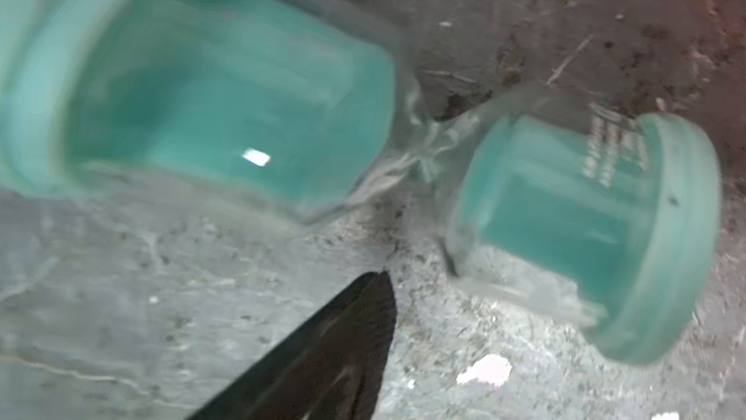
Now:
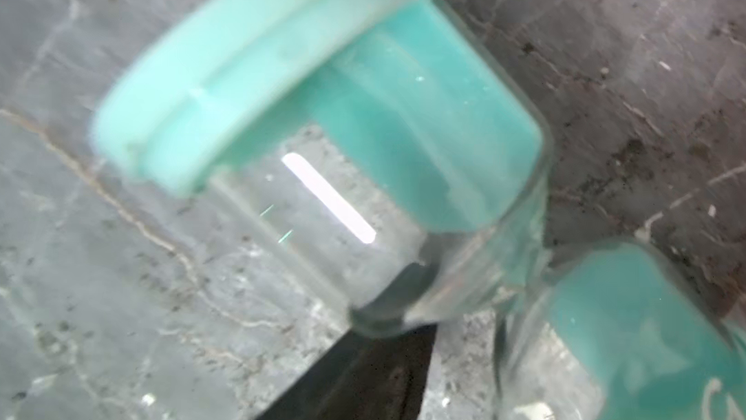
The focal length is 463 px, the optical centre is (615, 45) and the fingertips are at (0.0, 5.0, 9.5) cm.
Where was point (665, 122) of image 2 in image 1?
[470, 69]
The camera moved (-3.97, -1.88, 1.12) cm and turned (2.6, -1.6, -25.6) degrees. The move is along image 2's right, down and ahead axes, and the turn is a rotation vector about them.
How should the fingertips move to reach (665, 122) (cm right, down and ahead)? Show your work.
Match in image 1: (470, 69)
Lens distortion: small
Without the rotation = (470, 69) rotated by (-2.6, 1.6, 25.6) degrees = (483, 27)
Disparity in x = 483 - 665 = -182 px
Pixels from centre = 483 - 615 = -132 px
Depth = (focal length * move right - pixels from centre * move ahead) / disparity = (463 * (-3.97) - (-132) * 1.12) / (-182) = (-1838.11 - (-147.84)) / (-182) = -1690.27 / (-182) = 9.3 cm
Right of the camera = (x - centre x) * depth / focal length = (665 - 615) * 9.3 / 463 = 1.0 cm
Down from the camera = (y - centre y) * depth / focal length = (122 - 45) * 9.3 / 463 = 1.5 cm
From the fingertips = (right, down, depth) - fingertips = (1.0, 1.5, 9.3) - (0.0, 5.0, 9.5) = (1.0, -3.5, -0.2) cm
Would the fingertips close on that exact spot? no
